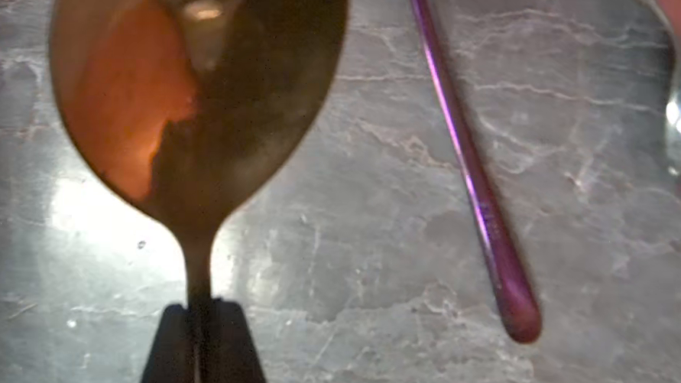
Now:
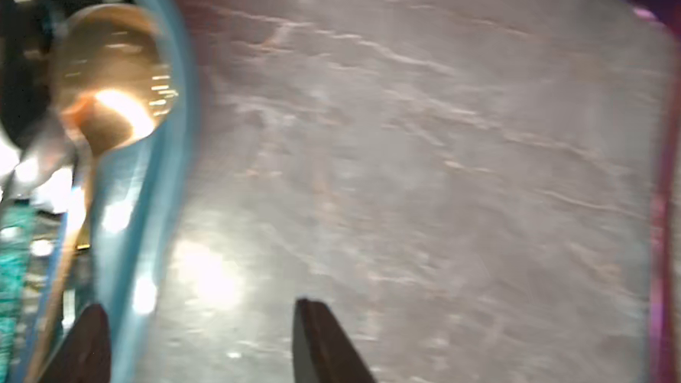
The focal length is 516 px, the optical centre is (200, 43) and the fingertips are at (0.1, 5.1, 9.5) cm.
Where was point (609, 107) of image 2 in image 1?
out of view
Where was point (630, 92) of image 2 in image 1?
out of view
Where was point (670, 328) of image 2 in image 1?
[494, 192]
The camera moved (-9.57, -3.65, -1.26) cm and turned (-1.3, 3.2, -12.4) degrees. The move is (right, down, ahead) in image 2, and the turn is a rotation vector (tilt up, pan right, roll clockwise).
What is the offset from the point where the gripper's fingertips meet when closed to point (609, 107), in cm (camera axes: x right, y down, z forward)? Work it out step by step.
In image 1: out of view, so can't triangulate
Depth by eye ~ 17.7 cm
Right of the camera = (x - centre x) * depth / focal length = (609 - 200) * 17.7 / 516 = 14.0 cm
Down from the camera = (y - centre y) * depth / focal length = (107 - 43) * 17.7 / 516 = 2.2 cm
Offset = (right, down, depth) - fingertips = (14.0, 2.2, 17.7) - (0.1, 5.1, 9.5) = (13.9, -2.9, 8.2) cm
Between the fingers? no
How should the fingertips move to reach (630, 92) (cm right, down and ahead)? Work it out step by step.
In image 1: out of view, so can't triangulate
Depth by eye ~ 17.6 cm
Right of the camera = (x - centre x) * depth / focal length = (630 - 200) * 17.6 / 516 = 14.7 cm
Down from the camera = (y - centre y) * depth / focal length = (92 - 43) * 17.6 / 516 = 1.7 cm
Offset = (right, down, depth) - fingertips = (14.7, 1.7, 17.6) - (0.1, 5.1, 9.5) = (14.6, -3.4, 8.1) cm
Between the fingers? no
